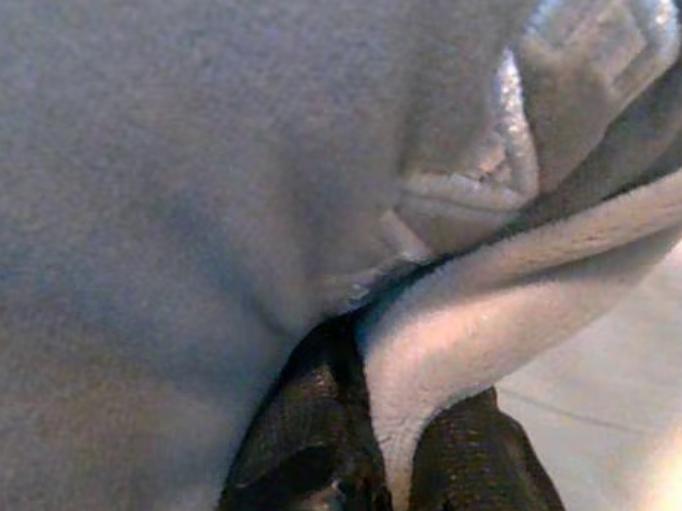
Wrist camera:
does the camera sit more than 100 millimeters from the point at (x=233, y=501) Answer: No
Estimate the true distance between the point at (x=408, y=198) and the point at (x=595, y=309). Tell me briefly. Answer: roughly 26 millimeters
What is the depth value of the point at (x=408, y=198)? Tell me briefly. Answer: Looks like 65 millimeters.
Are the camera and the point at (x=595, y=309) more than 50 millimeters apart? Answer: Yes
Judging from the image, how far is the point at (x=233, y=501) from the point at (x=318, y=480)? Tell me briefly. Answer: Roughly 9 millimeters.
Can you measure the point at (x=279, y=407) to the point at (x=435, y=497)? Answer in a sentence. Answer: It's about 19 millimeters.
